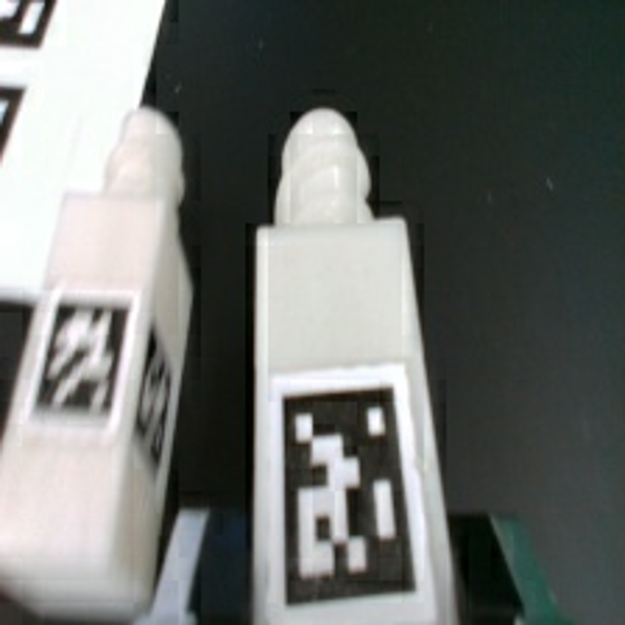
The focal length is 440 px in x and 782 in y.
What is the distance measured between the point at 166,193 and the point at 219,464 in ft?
0.170

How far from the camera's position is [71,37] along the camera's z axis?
19.3cm

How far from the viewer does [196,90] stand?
0.184 meters

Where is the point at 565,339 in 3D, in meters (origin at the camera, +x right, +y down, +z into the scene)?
(0.084, 0.006, 0.150)

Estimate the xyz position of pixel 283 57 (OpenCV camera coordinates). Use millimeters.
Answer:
(-15, -61, 190)

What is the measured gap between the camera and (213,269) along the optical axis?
0.158 metres

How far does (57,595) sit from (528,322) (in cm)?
14.8

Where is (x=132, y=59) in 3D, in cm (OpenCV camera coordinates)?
(-7.9, -5.9, 18.9)

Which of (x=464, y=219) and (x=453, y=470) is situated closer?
(x=453, y=470)

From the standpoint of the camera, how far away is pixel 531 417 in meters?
0.142

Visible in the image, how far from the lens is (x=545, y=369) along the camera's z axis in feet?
0.483

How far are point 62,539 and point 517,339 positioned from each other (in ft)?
0.451

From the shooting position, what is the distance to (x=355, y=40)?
194mm

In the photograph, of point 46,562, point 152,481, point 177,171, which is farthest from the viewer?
point 177,171

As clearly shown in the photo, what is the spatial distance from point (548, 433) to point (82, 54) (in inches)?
7.84

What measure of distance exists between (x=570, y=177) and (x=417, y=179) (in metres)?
0.059

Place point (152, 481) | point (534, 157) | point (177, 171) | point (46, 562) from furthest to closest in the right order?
point (534, 157)
point (177, 171)
point (152, 481)
point (46, 562)

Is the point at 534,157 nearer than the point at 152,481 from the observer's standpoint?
No

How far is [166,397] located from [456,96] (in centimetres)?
13.2

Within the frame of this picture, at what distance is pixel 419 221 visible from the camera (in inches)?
6.47

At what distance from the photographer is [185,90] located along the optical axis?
18.4 centimetres

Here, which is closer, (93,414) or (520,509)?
(93,414)

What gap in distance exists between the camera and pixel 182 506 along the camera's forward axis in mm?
132
